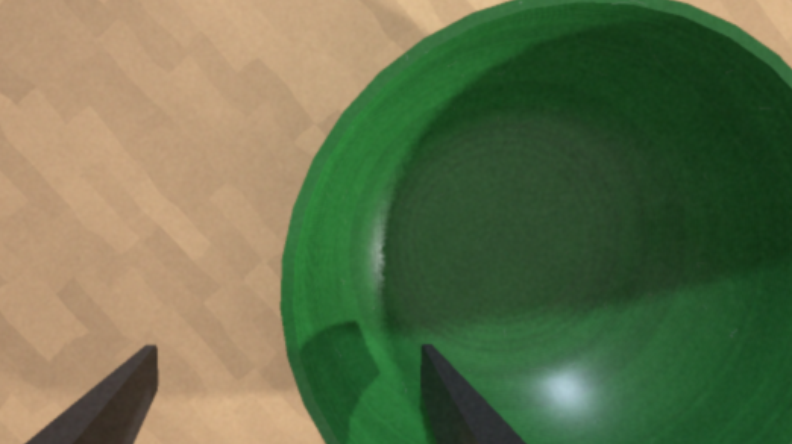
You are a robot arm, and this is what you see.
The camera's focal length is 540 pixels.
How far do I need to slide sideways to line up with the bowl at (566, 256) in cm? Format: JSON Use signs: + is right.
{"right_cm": 9.3}
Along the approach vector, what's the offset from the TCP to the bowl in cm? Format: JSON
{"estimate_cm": 2.6}
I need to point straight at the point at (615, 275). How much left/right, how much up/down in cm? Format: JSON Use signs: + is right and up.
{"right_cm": 10.8, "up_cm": 1.9}
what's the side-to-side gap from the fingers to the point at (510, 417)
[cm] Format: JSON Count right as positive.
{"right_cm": 6.9}
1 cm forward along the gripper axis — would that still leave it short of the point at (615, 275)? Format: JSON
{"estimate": true}
